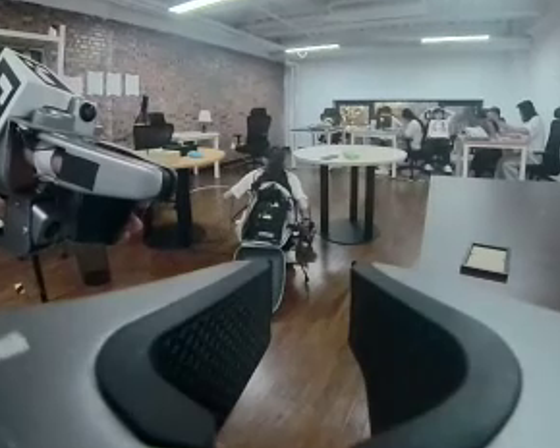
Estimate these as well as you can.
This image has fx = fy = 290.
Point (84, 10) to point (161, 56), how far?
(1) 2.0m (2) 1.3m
(2)
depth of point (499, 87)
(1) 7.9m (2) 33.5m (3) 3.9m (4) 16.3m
(3)
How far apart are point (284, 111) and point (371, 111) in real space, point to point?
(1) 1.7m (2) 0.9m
(1)
